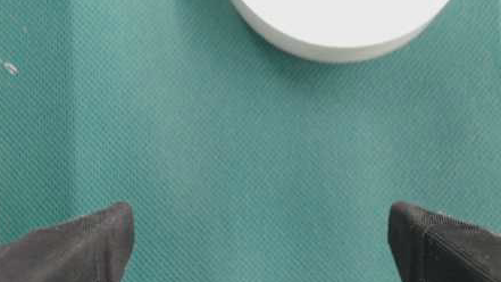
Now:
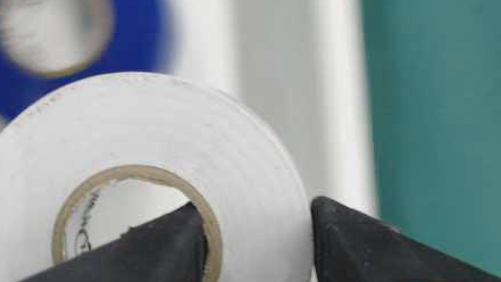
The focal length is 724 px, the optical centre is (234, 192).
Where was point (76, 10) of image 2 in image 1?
out of view
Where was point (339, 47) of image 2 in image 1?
out of view
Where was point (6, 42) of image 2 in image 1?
out of view
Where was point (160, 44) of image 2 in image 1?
out of view
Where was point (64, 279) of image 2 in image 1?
on the gripper
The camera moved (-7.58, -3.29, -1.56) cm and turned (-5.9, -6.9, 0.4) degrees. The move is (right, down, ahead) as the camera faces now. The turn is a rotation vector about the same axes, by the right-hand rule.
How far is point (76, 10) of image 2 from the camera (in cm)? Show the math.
In image 1: out of view, so can't triangulate
Depth by eye ≈ 23.0 cm
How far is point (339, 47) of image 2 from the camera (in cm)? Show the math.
In image 1: out of view, so can't triangulate
Depth by eye ≈ 19.8 cm
